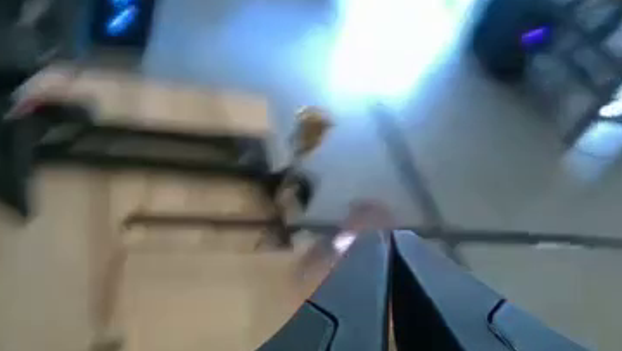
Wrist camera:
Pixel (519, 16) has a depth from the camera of 3.22 m.
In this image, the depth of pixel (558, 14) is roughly 3.20 m.
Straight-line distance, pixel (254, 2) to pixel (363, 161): 1.33 m.
